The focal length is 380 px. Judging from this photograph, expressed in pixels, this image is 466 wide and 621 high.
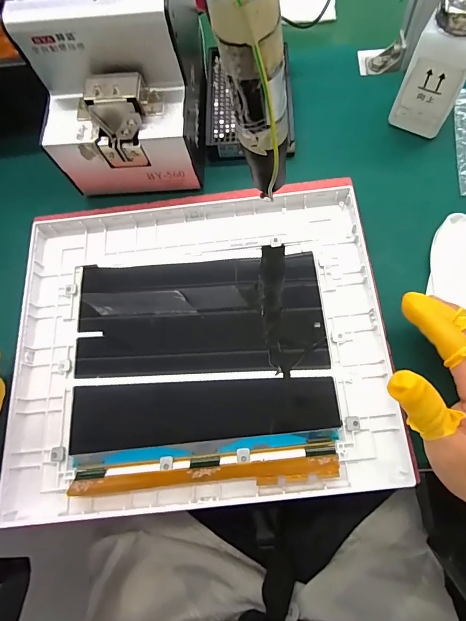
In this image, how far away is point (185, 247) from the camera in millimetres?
362

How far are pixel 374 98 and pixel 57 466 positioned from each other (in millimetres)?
468

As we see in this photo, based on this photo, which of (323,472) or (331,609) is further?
(331,609)

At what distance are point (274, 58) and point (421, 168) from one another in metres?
0.251

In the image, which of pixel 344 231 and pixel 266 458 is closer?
pixel 266 458

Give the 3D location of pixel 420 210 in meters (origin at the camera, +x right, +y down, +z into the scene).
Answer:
(0.183, -0.098, 0.354)

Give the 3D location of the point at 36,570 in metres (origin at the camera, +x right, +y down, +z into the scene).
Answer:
(-0.328, 0.436, 0.699)

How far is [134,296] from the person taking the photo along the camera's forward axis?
3.935 ft

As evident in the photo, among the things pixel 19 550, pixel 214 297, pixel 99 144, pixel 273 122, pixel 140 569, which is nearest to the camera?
pixel 273 122

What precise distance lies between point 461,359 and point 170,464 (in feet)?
0.738

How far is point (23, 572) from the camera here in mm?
334

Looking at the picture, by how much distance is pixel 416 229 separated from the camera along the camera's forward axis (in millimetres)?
348

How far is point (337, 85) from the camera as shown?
0.408 metres

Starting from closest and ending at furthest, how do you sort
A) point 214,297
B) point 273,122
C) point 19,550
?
point 273,122
point 19,550
point 214,297

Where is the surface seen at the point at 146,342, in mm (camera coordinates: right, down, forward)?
(-294, 104, 1348)

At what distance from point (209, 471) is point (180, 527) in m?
0.259

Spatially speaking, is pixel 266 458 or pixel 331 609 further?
pixel 331 609

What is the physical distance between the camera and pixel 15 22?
28.0 centimetres

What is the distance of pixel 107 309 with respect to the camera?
4.154 feet

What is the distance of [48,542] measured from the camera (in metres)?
0.712

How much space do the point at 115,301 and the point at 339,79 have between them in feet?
3.139

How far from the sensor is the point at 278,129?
0.234m

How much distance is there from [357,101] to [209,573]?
54.9cm
